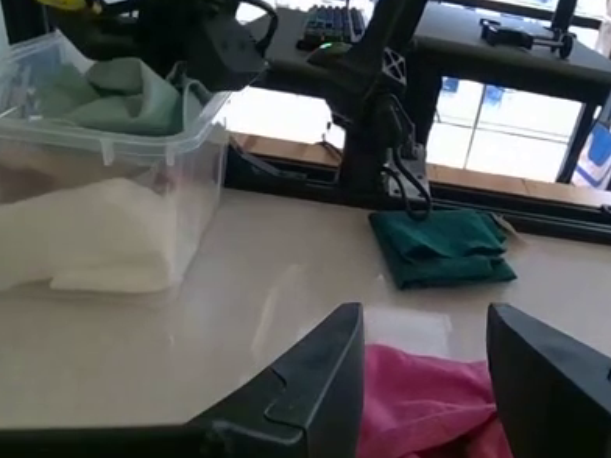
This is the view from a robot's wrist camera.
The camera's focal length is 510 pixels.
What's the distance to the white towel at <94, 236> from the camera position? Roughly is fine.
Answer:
That's 16 in.
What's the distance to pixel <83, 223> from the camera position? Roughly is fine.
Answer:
That's 15 in.
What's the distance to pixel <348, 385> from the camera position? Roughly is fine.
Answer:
That's 3 in.
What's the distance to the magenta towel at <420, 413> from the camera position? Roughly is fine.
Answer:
That's 10 in.
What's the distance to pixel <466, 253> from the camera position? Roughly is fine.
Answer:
That's 19 in.
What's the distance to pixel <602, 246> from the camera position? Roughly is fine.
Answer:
That's 22 in.
